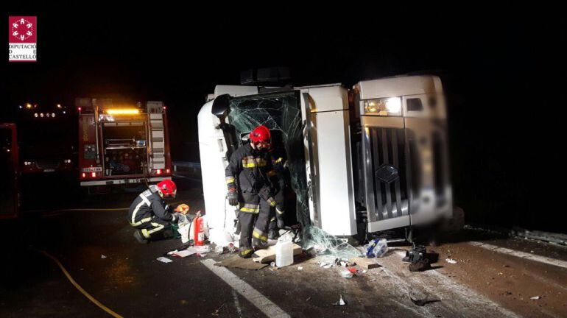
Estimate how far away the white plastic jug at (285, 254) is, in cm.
479.3
